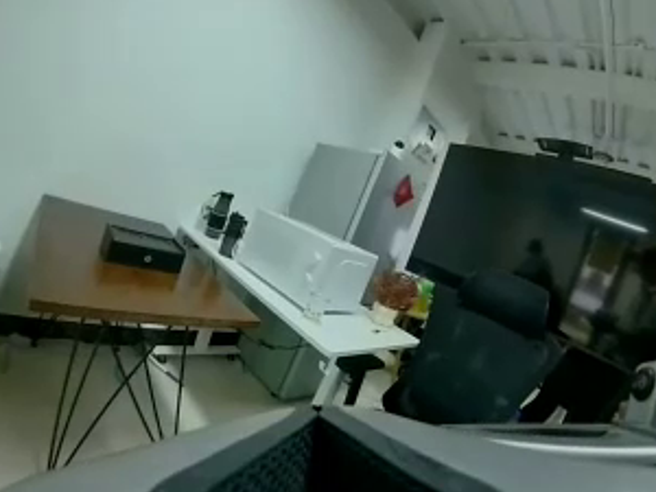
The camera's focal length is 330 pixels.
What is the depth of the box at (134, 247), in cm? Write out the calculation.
Real span ~ 24.8 cm
Opposite edges: (101, 241), (183, 258)
Span in pixels = sqrt((183 - 101)**2 + (258 - 241)**2) = 84 px
Depth = focal length * real span / span in pixels = 330 * 24.8 / 84 = 97.4 cm
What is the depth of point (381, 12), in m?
2.009
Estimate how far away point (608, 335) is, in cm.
96.1
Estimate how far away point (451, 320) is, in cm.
119.7
